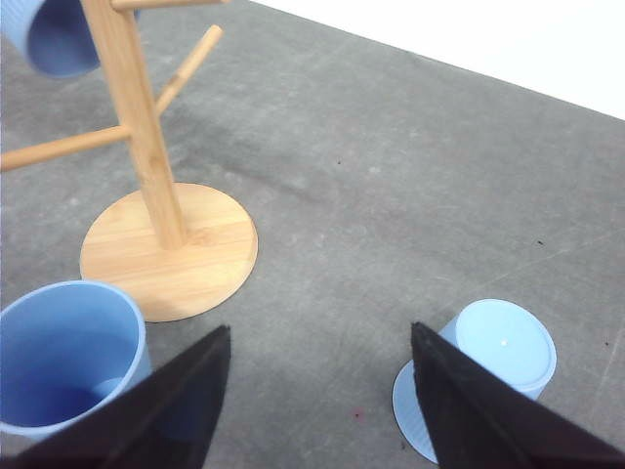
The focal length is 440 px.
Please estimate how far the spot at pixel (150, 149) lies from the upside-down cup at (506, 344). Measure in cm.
25.8
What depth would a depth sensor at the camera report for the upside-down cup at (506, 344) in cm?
25.4
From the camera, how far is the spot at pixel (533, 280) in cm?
42.0
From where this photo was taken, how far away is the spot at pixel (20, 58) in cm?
58.2
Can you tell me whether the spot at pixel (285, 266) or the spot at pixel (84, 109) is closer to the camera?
spot at pixel (285, 266)
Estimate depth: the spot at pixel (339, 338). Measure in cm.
36.3
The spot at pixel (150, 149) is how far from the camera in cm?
30.3
